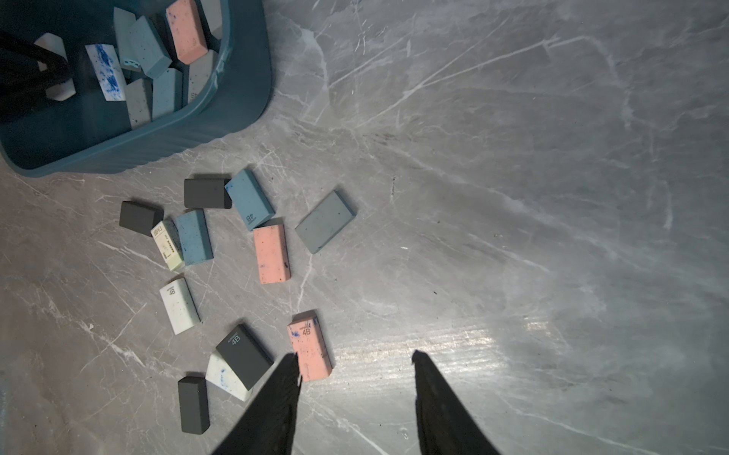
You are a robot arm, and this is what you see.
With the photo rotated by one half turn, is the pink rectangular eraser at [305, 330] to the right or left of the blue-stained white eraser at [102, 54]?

left

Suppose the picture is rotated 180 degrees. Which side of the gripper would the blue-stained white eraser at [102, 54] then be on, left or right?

right

